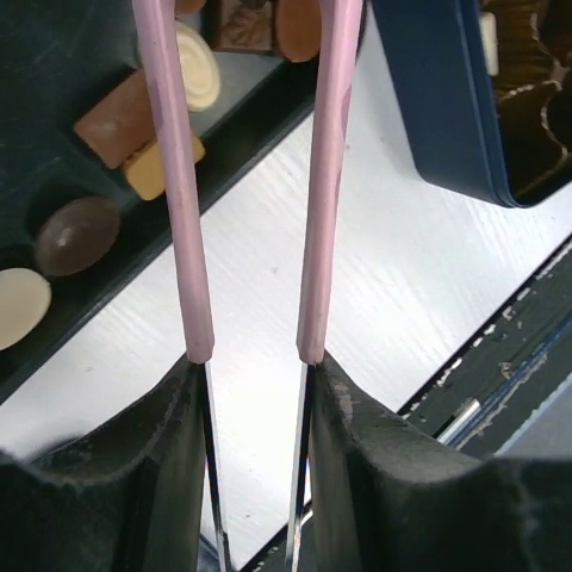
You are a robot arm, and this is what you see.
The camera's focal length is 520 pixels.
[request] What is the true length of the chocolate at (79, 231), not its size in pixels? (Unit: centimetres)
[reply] 3.7
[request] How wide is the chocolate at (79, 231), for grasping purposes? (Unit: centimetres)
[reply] 2.4
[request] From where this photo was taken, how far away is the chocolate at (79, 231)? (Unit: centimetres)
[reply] 19.7
